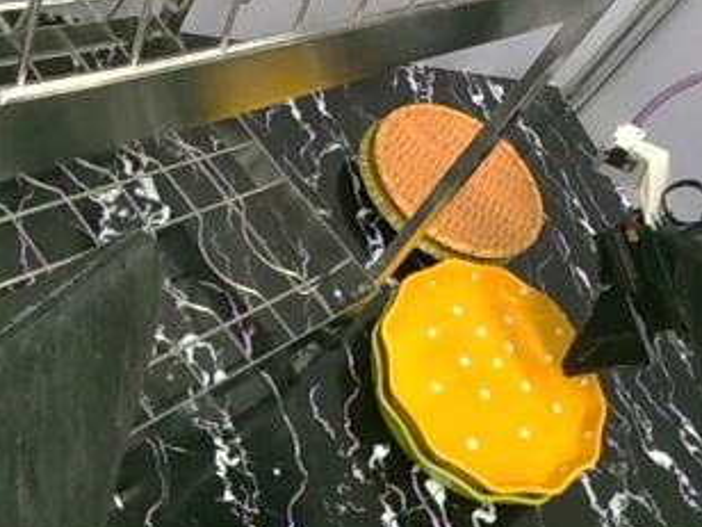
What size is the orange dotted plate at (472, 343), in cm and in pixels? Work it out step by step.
Real size ≈ 19.2 cm
Edges: (422, 274), (565, 489)
Size in pixels = √((565 - 422)² + (489 - 274)²) = 258 px
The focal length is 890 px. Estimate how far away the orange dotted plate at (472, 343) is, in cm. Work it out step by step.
Depth = focal length · real size / size in pixels = 890 · 19.2 / 258 = 66.2 cm
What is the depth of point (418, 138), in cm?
84.3
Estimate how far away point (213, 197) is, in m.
0.697
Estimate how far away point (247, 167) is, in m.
0.736
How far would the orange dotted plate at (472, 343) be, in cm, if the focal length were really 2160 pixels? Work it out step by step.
Depth = focal length · real size / size in pixels = 2160 · 19.2 / 258 = 160.7 cm
